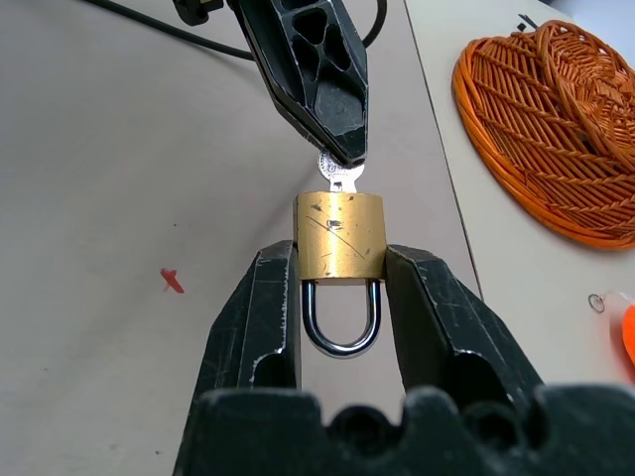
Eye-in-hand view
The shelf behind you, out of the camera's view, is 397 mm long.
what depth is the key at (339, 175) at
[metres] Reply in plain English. The key at (339, 175) lies at roughly 0.117 meters from the camera.
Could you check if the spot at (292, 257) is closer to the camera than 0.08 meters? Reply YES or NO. NO
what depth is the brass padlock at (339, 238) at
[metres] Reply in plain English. The distance from the camera to the brass padlock at (339, 238) comes out to 0.107 meters.
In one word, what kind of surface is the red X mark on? Tabletop
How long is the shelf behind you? 397 mm
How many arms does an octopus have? An octopus has eight arms.
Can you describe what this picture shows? Your black gripper jaws hold a brass padlock while another black gripper holds a key in it, above a pale surface with a wicker item off to the right.
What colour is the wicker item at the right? Orange-brown
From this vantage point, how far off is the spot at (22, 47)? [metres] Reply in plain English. The spot at (22, 47) sits 0.221 meters from the camera.
